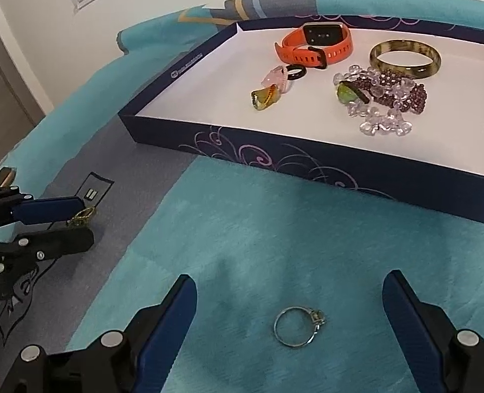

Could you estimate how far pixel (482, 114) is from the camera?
about 6.0 inches
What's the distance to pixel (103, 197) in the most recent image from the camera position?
about 8.8 inches
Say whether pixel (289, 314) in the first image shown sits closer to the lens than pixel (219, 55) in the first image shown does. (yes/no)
yes
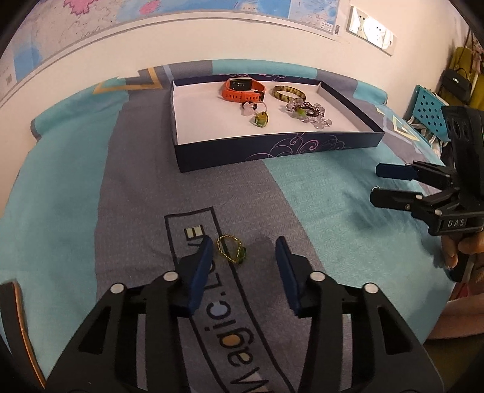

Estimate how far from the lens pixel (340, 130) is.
about 9.7 inches
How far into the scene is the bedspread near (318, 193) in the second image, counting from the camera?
about 6.6 inches
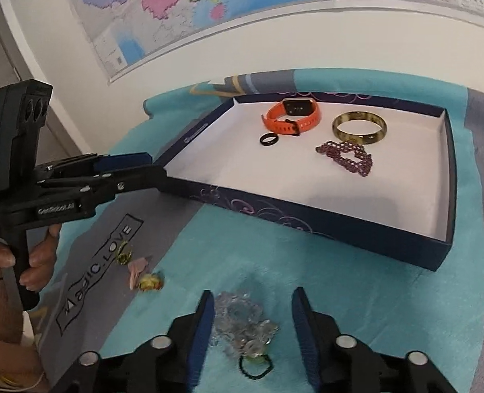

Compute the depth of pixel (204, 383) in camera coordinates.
about 4.6 inches
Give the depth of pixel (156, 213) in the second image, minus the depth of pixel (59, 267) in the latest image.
-4.9 inches
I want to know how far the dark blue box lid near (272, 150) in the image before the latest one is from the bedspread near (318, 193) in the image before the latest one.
about 2.4 inches
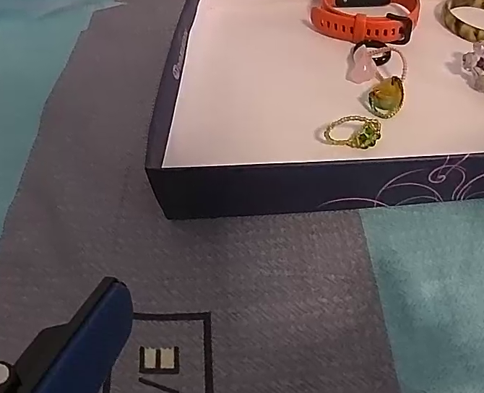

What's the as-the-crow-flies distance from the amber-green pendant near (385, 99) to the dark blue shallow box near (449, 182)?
about 2.4 inches
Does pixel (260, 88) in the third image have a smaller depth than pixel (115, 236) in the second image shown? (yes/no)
no
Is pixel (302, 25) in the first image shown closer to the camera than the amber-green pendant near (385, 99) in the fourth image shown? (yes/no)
no
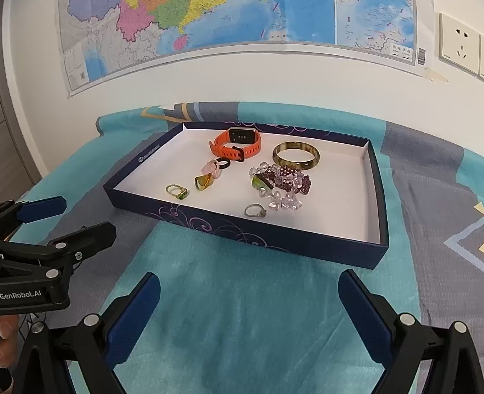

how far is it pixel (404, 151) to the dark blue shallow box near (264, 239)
about 11.8 inches
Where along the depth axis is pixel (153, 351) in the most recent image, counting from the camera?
about 4.6 inches
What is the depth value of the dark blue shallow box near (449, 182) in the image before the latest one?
about 6.5 inches
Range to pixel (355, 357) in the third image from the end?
about 2.3 inches
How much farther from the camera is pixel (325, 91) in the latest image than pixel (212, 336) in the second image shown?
8.9 inches
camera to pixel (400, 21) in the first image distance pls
about 8.4 inches
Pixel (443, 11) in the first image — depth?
about 8.7 inches
